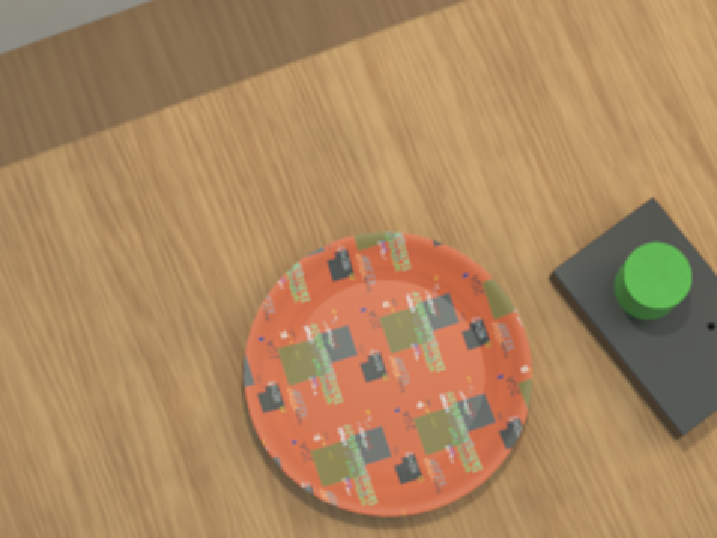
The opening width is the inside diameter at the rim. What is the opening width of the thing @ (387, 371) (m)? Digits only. 0.13
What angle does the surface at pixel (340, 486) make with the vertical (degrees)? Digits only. 66
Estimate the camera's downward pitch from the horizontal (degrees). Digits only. 76
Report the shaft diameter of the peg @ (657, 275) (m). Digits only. 0.03
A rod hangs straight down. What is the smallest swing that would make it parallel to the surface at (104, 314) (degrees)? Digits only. 90
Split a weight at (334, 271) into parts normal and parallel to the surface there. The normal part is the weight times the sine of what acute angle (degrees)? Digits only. 66
